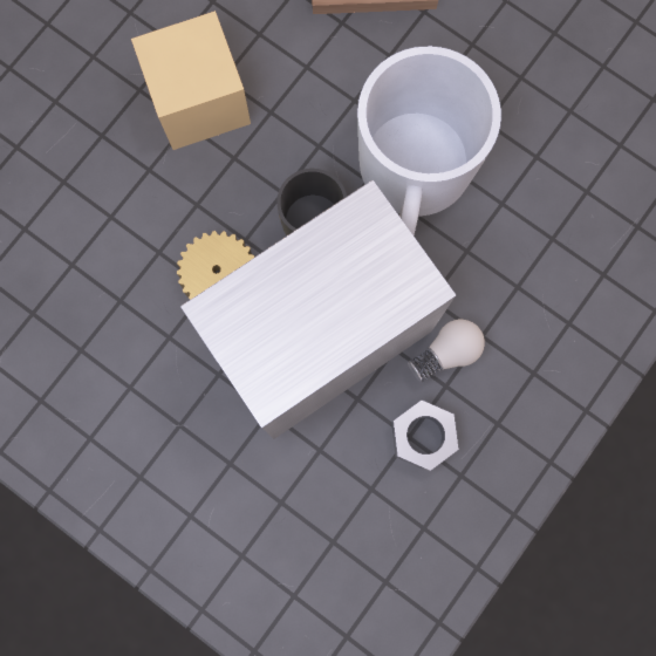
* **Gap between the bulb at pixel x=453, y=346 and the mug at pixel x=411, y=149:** 56 mm
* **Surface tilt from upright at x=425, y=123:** 90°
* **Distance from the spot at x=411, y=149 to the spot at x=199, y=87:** 151 mm
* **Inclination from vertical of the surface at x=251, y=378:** 90°
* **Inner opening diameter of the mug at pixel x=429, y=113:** 76 mm
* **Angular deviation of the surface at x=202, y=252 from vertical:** 90°
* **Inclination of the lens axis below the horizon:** 80°
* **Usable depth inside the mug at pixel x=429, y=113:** 81 mm
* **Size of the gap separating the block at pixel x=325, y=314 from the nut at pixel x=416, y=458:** 34 mm
